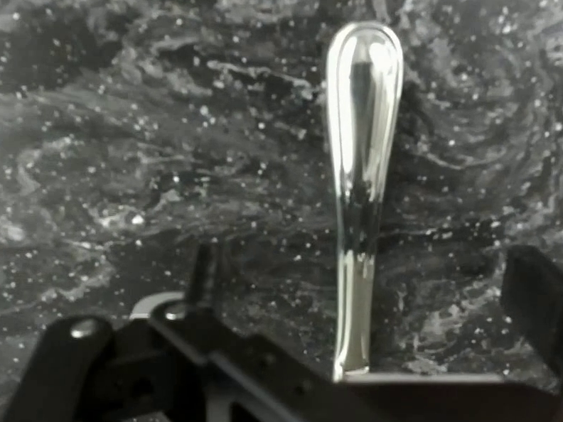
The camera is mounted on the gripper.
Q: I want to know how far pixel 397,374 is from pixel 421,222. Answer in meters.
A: 0.054 m
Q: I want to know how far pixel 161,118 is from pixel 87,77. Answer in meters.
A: 0.024 m
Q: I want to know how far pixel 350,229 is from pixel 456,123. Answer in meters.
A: 0.046 m
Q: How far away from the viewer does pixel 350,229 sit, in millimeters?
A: 159 mm
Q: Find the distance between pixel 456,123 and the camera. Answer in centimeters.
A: 16.0 cm
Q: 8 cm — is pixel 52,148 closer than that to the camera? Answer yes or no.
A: no
